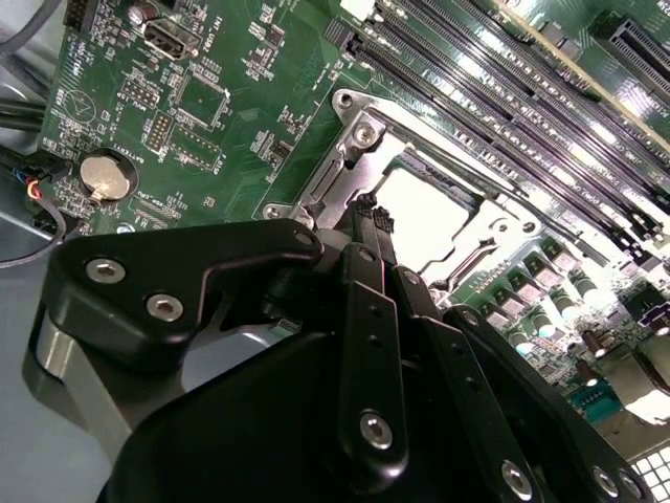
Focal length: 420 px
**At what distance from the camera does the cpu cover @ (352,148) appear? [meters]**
0.157 meters.

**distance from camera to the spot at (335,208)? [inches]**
6.6 inches.

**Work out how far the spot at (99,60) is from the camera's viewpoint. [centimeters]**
15.0 centimeters.

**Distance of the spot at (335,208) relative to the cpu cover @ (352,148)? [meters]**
0.025 meters.

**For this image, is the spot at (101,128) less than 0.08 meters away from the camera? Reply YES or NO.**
NO.

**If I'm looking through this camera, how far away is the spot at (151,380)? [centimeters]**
6.9 centimeters.

